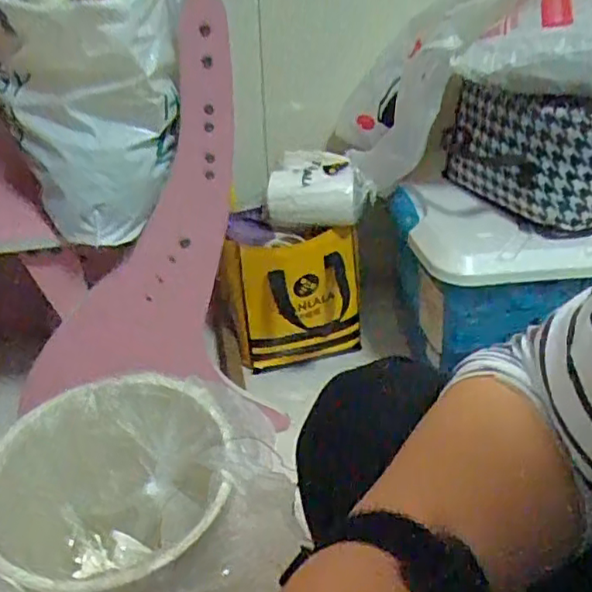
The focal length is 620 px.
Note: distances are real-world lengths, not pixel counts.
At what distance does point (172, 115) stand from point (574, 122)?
50.3cm

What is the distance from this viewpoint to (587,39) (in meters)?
0.756

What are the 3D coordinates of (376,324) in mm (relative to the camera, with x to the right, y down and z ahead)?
(143, 50, 1097)

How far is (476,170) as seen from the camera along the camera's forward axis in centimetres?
93.0

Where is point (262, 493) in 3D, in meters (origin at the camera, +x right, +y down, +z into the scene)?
(-0.032, 0.187, 0.583)

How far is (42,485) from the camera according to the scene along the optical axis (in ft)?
2.264

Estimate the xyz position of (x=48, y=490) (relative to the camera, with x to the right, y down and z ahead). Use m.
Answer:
(-0.279, 0.219, 0.694)

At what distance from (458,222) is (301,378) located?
42.4cm

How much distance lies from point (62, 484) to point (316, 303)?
0.504 meters

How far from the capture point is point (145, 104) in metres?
0.668

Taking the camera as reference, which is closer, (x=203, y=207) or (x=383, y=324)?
(x=203, y=207)

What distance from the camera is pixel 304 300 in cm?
104.4

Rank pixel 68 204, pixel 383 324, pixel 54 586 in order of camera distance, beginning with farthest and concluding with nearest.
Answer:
pixel 383 324 > pixel 68 204 > pixel 54 586

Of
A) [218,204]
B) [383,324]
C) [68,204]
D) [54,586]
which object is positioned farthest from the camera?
[383,324]

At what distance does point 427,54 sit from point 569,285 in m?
0.384

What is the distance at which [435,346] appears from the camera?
0.997 meters

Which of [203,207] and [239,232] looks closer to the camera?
[203,207]

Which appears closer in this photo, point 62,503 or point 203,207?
point 62,503

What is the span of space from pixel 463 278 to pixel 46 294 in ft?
1.814

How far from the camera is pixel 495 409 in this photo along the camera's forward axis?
1.018 feet

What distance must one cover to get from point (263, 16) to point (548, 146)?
44.9cm

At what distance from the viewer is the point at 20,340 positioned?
982 millimetres

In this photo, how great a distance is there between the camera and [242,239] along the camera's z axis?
0.986 meters
